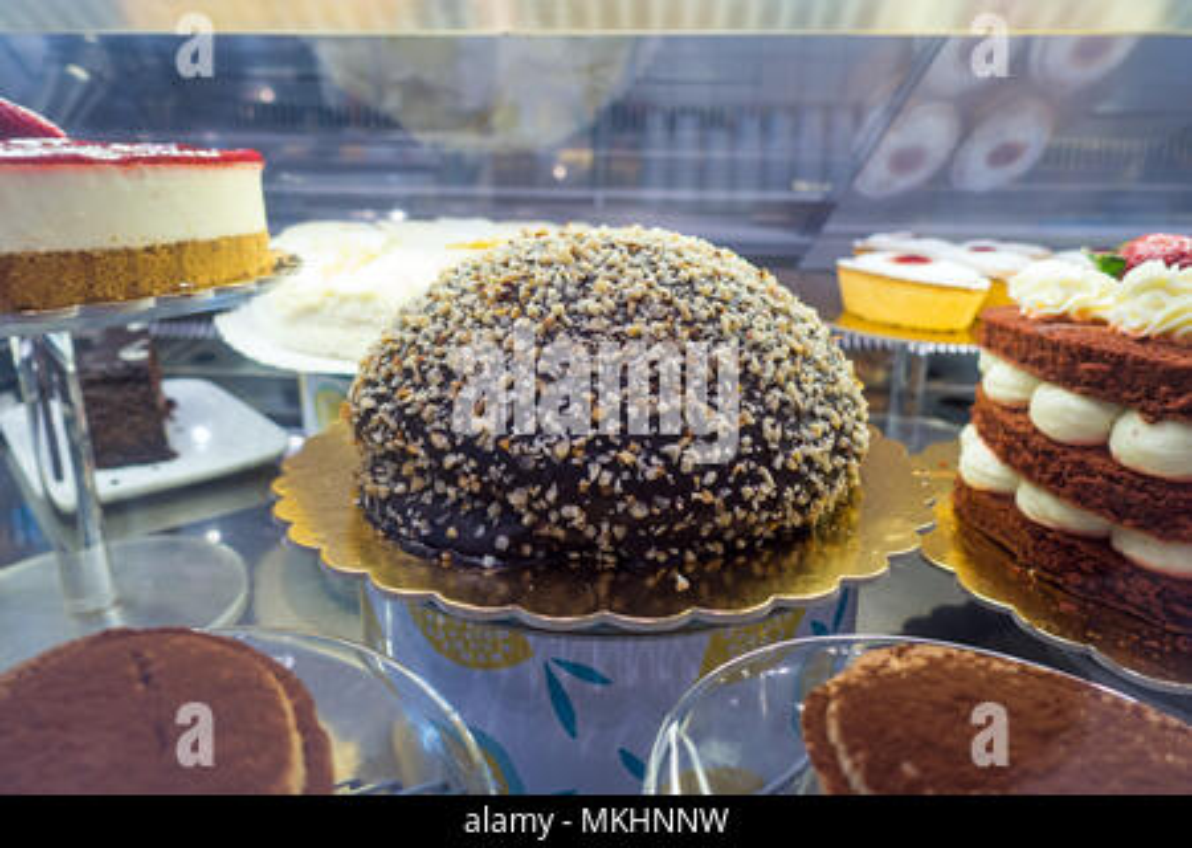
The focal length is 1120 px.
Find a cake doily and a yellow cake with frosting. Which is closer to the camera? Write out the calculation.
Cake doily: pixel (607, 592), depth: about 40.7 cm
Yellow cake with frosting: pixel (912, 290), depth: about 64.8 cm
Comparison: 40.7 < 64.8
Closer to the camera: cake doily
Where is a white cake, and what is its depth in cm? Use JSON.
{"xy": [364, 276], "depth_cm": 63.5}
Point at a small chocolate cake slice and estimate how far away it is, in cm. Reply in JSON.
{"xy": [123, 398], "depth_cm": 65.1}
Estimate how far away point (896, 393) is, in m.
0.71
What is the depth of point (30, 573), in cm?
57.8
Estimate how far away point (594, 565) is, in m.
0.42
